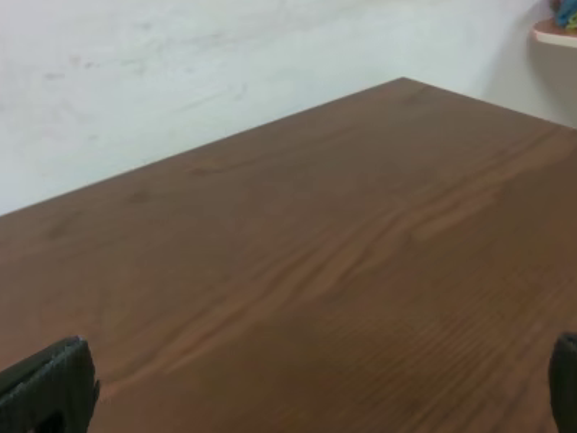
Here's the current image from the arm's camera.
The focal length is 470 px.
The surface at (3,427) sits 3 inches from the camera.
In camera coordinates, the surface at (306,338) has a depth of 13 inches.
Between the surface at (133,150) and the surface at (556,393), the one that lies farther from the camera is the surface at (133,150).
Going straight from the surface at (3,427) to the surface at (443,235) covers 14 inches.
